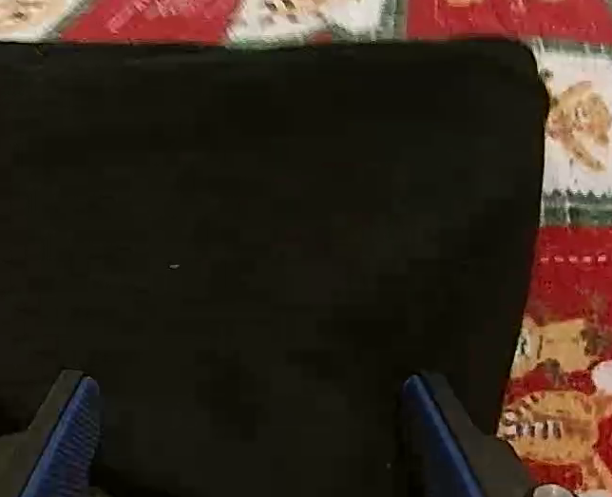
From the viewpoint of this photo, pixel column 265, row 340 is 5.1 in away.
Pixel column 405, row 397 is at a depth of 4.4 in.
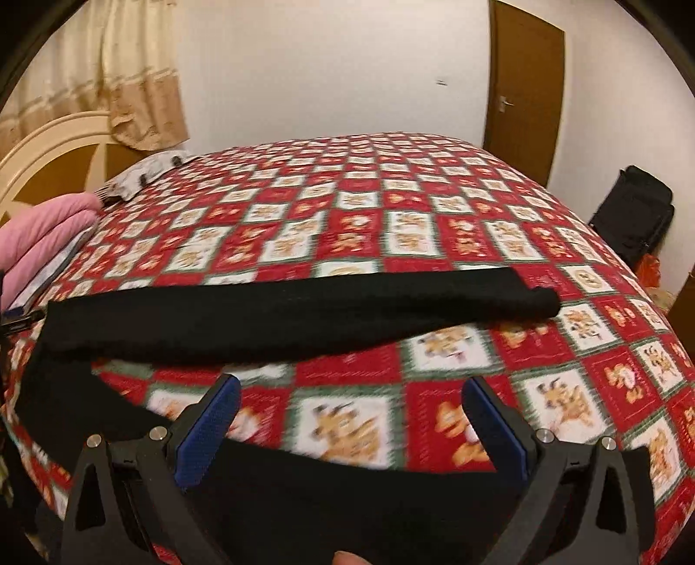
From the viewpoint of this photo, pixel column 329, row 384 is 8.8 in away.
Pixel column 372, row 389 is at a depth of 8.5 in.
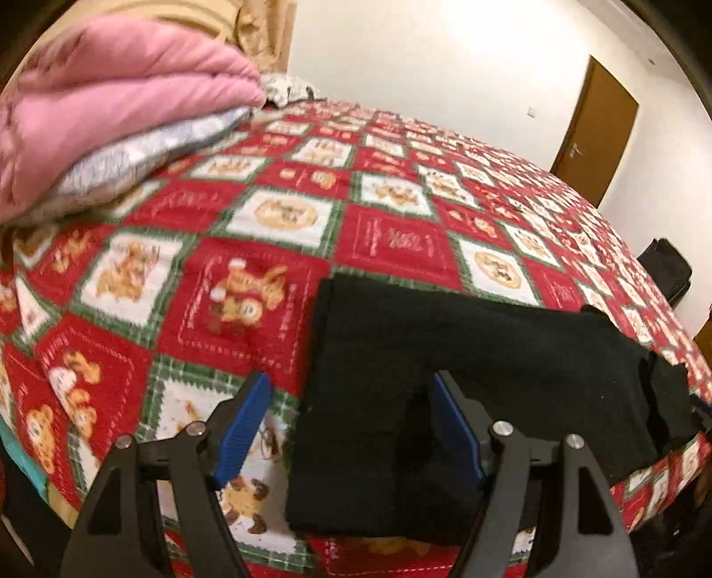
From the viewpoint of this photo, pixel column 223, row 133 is 14.3 in away.
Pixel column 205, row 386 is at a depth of 4.6 in.
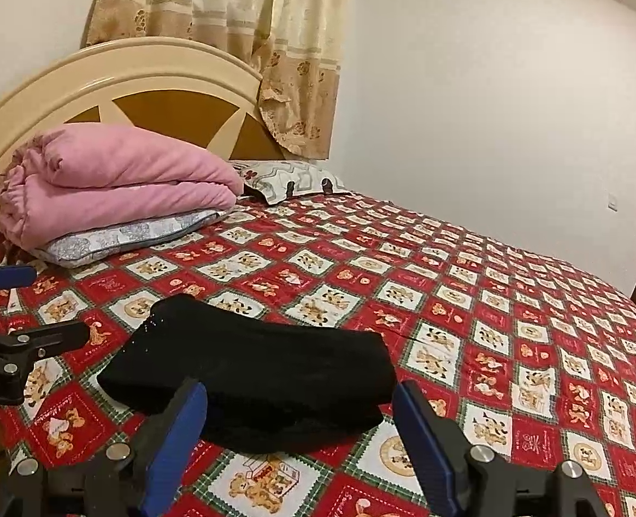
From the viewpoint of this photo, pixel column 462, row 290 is 28.5 in away.
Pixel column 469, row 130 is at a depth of 79.7 in.
